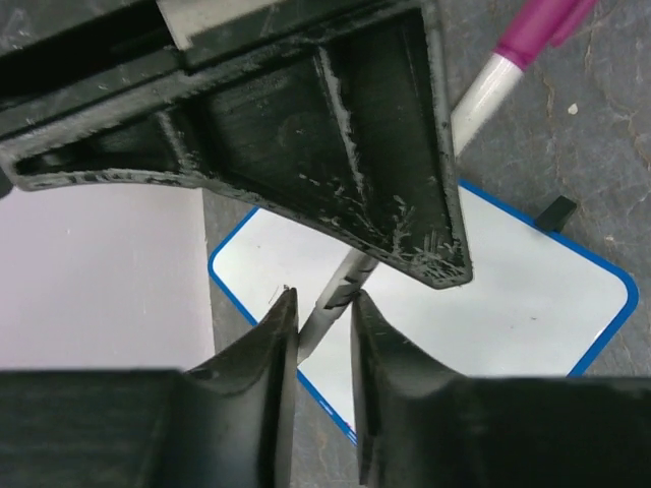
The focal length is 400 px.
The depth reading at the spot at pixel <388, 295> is 12.4 in.
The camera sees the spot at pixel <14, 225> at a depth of 20.3 in.
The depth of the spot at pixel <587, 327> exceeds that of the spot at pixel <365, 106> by 6.6 in.
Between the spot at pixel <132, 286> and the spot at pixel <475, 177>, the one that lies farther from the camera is the spot at pixel <132, 286>.
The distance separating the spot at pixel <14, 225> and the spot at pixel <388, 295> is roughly 19.9 in.
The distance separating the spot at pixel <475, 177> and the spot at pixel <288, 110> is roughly 11.5 in.
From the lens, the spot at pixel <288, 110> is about 3.6 in away.
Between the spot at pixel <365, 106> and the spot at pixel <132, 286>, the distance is 24.9 in.
